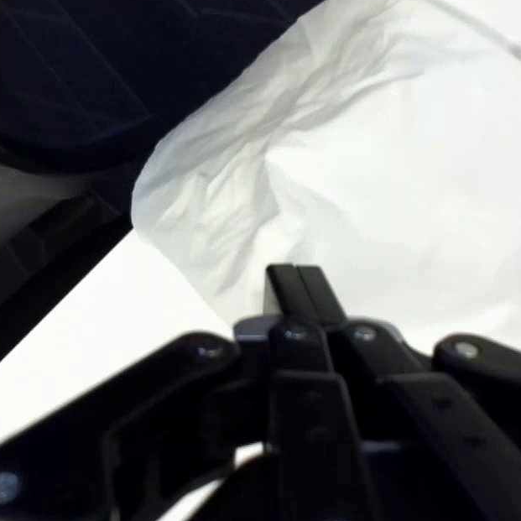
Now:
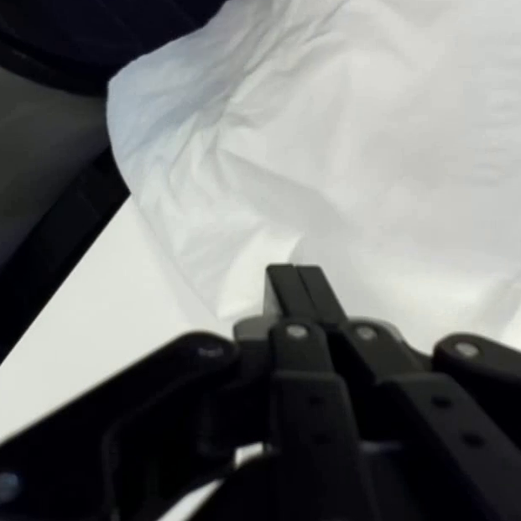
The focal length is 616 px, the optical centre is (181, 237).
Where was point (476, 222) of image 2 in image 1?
hidden
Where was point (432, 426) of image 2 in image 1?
on the gripper
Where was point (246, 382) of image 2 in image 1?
on the gripper
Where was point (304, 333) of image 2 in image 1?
on the gripper
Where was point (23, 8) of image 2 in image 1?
out of view
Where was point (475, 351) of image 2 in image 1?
on the gripper
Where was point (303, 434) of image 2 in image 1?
on the gripper
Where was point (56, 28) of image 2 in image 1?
out of view
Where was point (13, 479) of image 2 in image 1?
on the gripper
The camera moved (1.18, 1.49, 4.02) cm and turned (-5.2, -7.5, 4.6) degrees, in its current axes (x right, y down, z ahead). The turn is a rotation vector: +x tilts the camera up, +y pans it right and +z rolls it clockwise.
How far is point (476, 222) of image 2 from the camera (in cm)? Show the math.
In image 1: hidden, so can't triangulate
Depth: about 19.7 cm
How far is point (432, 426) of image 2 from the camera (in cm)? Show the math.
In image 1: it moves with the camera, so can't triangulate
Depth: about 9.1 cm
